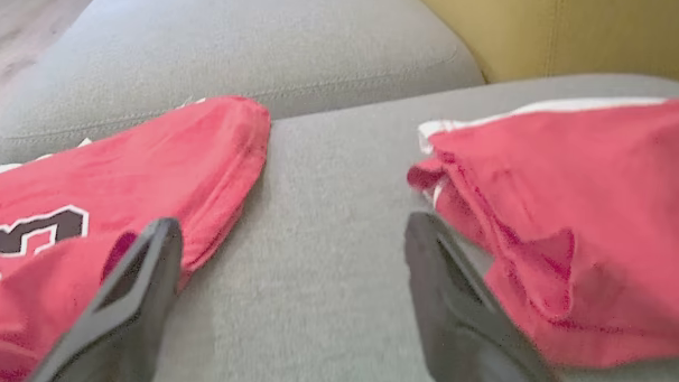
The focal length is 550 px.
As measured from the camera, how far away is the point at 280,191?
31.9cm

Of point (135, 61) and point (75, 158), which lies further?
point (135, 61)

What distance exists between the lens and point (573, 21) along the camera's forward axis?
543 mm

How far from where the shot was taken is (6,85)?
5.538 ft

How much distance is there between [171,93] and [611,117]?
424 mm

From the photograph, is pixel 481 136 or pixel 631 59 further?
pixel 631 59

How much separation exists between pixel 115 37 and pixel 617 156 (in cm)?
61.6

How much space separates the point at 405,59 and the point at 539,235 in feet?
1.358

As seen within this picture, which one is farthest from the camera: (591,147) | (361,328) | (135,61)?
(135,61)

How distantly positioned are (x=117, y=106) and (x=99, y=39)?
18.0cm

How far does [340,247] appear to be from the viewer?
0.271 meters

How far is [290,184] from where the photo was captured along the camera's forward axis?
1.067ft

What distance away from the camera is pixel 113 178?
0.328 m

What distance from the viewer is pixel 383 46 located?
60.5 centimetres

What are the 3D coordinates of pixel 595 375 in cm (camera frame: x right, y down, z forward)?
(9.0, 6.5, 20.3)

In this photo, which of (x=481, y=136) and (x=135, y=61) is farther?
(x=135, y=61)

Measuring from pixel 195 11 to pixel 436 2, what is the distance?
1.085 feet

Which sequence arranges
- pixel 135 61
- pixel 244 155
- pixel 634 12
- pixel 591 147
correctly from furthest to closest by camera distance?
pixel 135 61 > pixel 634 12 > pixel 244 155 > pixel 591 147

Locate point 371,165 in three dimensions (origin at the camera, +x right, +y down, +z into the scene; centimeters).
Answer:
(1.9, -1.6, 33.9)

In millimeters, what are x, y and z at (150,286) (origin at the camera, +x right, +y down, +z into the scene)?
(-30, 15, 86)

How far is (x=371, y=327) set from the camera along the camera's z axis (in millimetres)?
227

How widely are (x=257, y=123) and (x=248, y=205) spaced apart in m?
0.089

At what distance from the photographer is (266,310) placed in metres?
0.237
